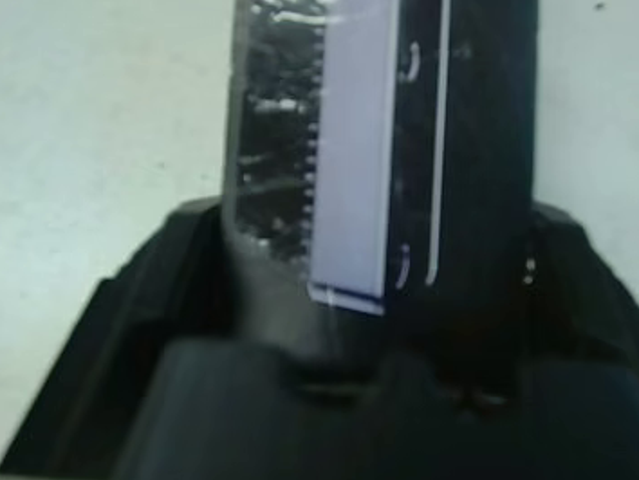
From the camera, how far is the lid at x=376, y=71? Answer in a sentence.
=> I'd say 10.3 cm.
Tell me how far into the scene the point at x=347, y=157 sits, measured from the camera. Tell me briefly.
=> Somewhere near 10.0 cm.
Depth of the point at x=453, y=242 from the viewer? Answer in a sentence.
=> The depth is 9.6 cm.
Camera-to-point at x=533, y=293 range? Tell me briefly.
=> 9.2 cm or so.
